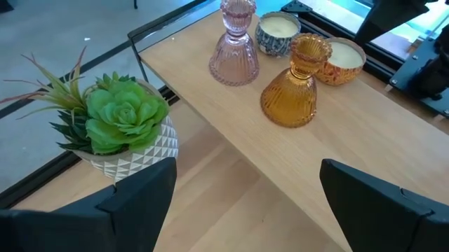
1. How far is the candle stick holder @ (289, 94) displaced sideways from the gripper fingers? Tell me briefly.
5.9 cm right, approximately.
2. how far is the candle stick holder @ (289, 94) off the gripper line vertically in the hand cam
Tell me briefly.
Just 0.4 cm up.
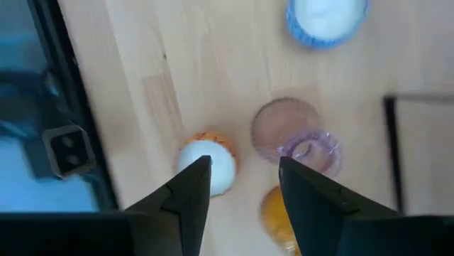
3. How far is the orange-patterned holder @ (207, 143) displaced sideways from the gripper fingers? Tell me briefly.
2.8 cm left, approximately.
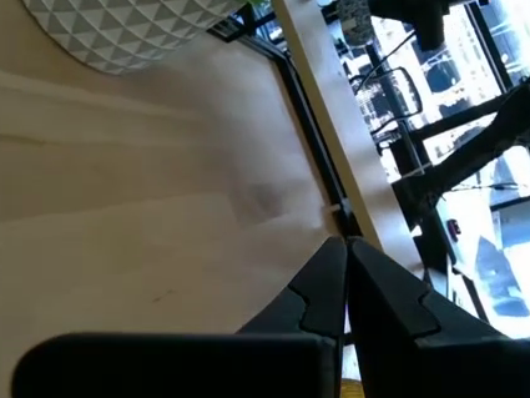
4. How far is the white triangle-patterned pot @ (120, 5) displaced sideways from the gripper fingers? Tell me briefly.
13.8 cm left, approximately.
